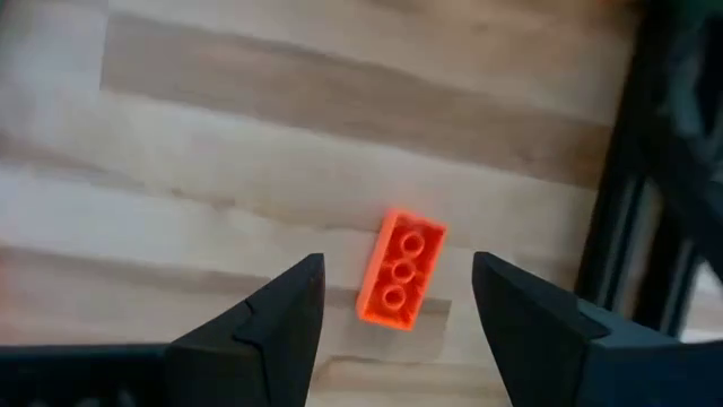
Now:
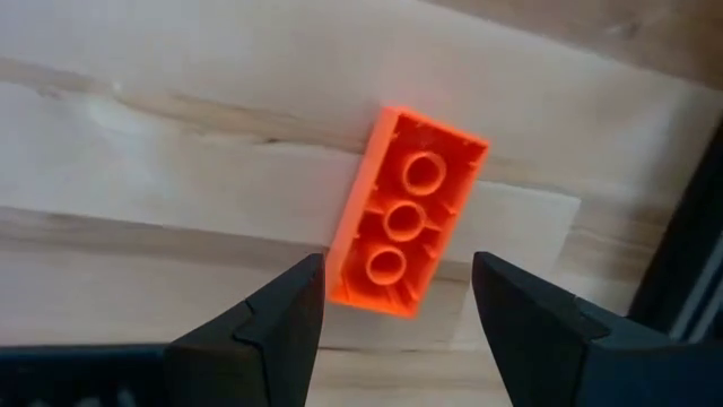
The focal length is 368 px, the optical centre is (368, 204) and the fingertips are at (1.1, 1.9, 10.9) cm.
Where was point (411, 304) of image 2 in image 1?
[410, 323]
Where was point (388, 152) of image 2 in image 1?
[392, 233]
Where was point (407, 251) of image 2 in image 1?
[405, 289]
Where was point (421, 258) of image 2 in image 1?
[414, 294]
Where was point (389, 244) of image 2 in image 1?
[396, 285]
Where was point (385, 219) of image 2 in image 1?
[393, 270]
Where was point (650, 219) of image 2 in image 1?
[565, 268]
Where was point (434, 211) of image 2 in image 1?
[419, 266]
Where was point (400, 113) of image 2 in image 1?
[398, 213]
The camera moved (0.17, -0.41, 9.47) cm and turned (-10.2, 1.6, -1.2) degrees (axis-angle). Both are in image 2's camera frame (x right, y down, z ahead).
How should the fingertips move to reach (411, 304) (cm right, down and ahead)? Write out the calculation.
Same point in image 1: (410, 323)
Lens distortion: small
With the camera's turn undone = (410, 323) rotated by (10.2, -1.6, 1.2) degrees = (396, 254)
Shift in y = 254 - 304 = -50 px
Pixels from centre = 254 - 204 = 50 px
Depth = (focal length * move down - pixels from centre * move ahead) / shift = (368 * (-0.41) - 50 * 9.47) / (-50) = (-150.88 - 473.5) / (-50) = -624.38 / (-50) = 12.5 cm
Right of the camera = (x - centre x) * depth / focal length = (411 - 368) * 12.5 / 368 = 1.5 cm
Down from the camera = (y - centre y) * depth / focal length = (304 - 204) * 12.5 / 368 = 3.4 cm
From the fingertips = (right, down, depth) - fingertips = (1.5, 3.4, 12.5) - (1.1, 1.9, 10.9) = (0.4, 1.5, 1.6) cm
Between the fingers? no
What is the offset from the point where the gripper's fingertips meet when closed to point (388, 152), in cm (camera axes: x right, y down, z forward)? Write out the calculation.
Same point in image 1: (392, 233)
Lens distortion: small
With the camera's turn undone = (392, 233) rotated by (10.2, -1.6, 1.2) degrees = (382, 168)
Shift in y = 168 - 152 = 16 px
Pixels from centre = 168 - 204 = -36 px
Depth = (focal length * move down - pixels from centre * move ahead) / shift = (368 * (-0.41) - (-36) * 9.47) / 16 = (-150.88 - (-340.92)) / 16 = 190.04 / 16 = 11.9 cm
Right of the camera = (x - centre x) * depth / focal length = (388 - 368) * 11.9 / 368 = 0.6 cm
Down from the camera = (y - centre y) * depth / focal length = (152 - 204) * 11.9 / 368 = -1.7 cm
From the fingertips = (right, down, depth) - fingertips = (0.6, -1.7, 11.9) - (1.1, 1.9, 10.9) = (-0.5, -3.6, 1.0) cm
Between the fingers? no
